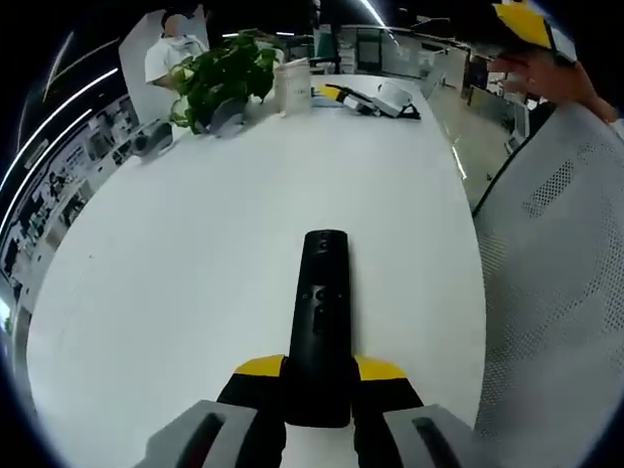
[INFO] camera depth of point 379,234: 19.4 centimeters
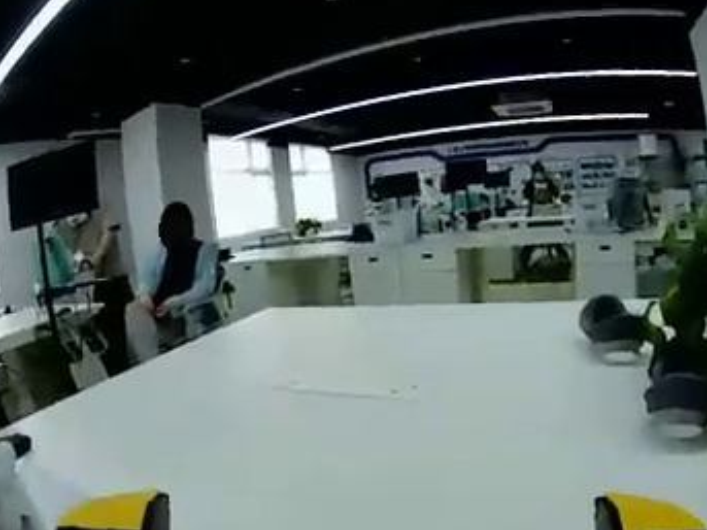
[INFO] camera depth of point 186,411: 68.9 centimeters
